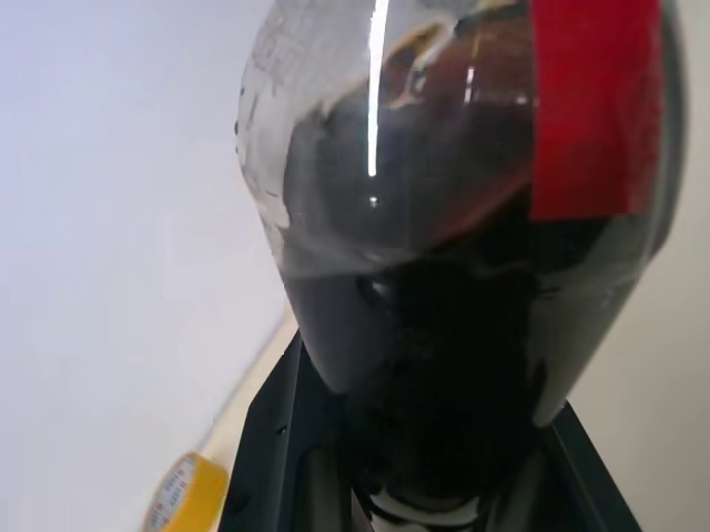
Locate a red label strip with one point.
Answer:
(588, 100)

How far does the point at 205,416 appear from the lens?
0.537 meters

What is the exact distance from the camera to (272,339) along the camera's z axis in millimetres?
580

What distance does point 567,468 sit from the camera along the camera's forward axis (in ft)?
0.207

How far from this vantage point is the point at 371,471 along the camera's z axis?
66mm

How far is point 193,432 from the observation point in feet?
1.735

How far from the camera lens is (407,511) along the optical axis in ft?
0.220

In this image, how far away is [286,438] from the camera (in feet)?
0.200
